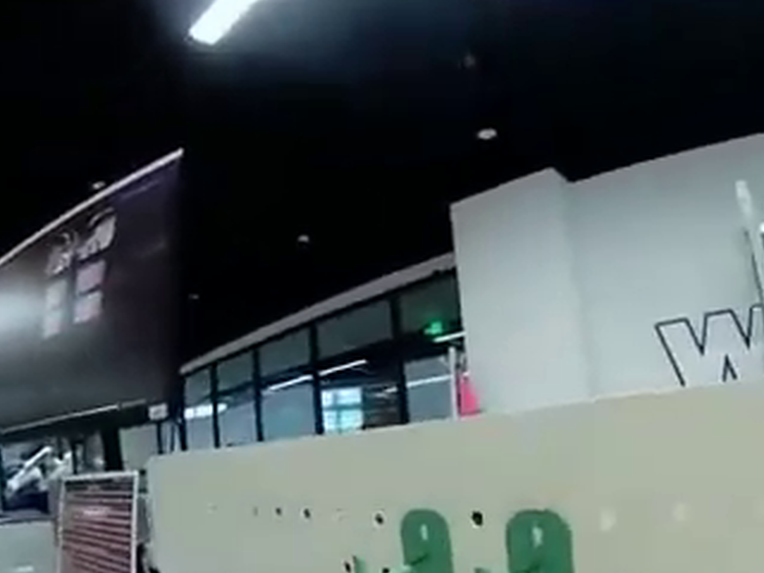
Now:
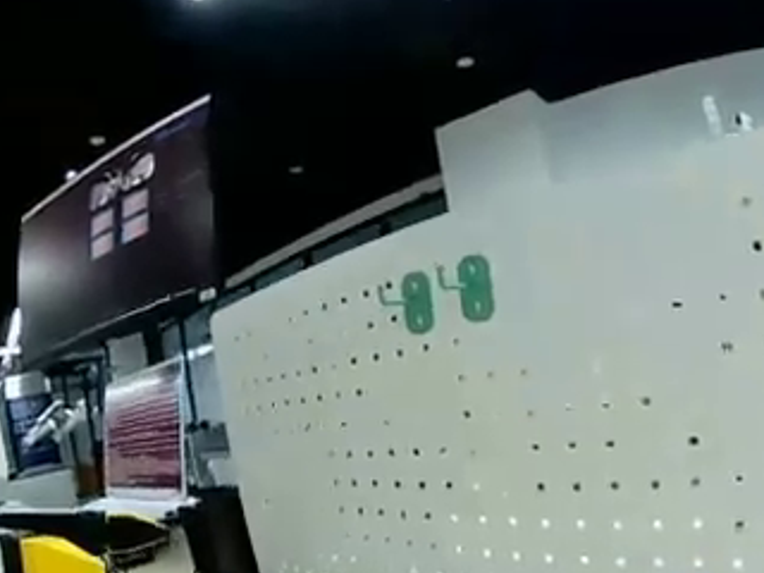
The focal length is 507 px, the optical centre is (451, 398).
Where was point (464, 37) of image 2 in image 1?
[485, 106]
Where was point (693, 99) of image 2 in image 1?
[724, 182]
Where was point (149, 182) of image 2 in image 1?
[106, 252]
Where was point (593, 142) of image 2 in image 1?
[614, 224]
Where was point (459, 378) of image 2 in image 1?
out of view
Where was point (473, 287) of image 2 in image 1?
[542, 566]
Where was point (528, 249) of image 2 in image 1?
[665, 520]
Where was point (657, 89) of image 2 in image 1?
[683, 169]
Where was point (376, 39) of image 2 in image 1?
[394, 103]
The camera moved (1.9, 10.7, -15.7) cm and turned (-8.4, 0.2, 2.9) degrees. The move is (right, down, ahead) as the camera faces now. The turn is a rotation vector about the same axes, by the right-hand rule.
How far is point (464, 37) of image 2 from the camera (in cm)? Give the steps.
In image 1: (485, 106)
Lens distortion: too large to triangulate
Depth by eye ≈ 215.8 cm
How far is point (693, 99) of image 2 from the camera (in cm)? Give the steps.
In image 1: (724, 182)
Lens distortion: too large to triangulate
Depth by eye ≈ 223.7 cm
